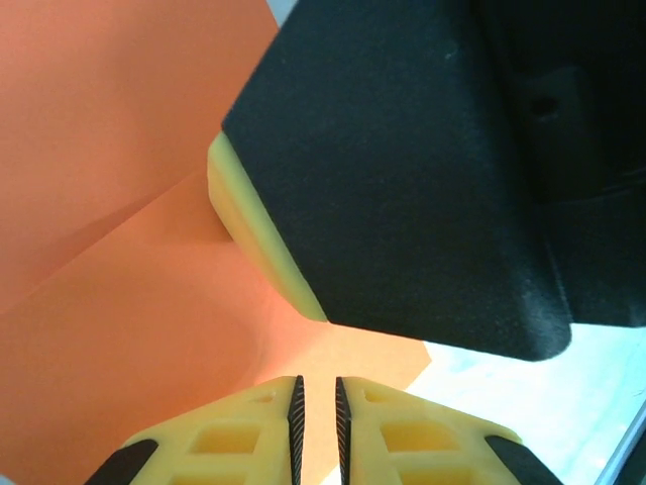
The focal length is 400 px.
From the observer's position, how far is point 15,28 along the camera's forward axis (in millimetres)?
71

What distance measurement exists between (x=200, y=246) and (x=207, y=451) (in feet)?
0.147

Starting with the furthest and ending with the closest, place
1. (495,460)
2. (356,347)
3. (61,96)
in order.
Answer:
(356,347) > (61,96) > (495,460)

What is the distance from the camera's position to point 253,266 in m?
0.101

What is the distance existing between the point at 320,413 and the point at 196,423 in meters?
0.058

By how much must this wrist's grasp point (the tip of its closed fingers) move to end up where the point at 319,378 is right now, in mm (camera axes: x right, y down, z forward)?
(0, 4, 22)

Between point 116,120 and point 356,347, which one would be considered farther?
point 356,347

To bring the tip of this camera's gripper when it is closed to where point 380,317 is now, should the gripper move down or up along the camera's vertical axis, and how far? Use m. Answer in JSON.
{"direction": "up", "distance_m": 0.024}

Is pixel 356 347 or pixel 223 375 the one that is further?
pixel 356 347

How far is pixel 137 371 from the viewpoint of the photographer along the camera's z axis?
0.089 meters

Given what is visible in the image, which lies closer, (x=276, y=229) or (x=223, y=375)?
(x=276, y=229)

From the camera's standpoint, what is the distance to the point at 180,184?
89 mm

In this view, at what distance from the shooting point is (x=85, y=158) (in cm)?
7.9

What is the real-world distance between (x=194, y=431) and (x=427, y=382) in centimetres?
9.7

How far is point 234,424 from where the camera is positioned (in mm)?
69

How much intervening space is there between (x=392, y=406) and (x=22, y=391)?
7.2 centimetres

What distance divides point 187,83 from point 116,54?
15 millimetres

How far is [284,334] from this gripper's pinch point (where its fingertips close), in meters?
0.020

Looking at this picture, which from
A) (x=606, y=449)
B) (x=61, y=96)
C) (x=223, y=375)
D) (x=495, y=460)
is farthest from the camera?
(x=606, y=449)

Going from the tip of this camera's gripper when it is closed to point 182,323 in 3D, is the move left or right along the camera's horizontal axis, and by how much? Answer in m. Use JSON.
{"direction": "left", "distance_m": 0.032}

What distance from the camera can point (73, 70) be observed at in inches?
3.01

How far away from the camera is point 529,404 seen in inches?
6.92

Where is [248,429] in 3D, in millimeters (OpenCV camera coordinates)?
(-12, 32, 68)

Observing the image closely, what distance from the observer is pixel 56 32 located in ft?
0.244

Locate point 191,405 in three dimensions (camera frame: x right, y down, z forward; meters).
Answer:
(-0.031, 0.039, 0.096)

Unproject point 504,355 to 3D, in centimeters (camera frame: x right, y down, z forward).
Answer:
(2.4, 1.4, 5.1)

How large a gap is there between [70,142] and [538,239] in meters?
0.083
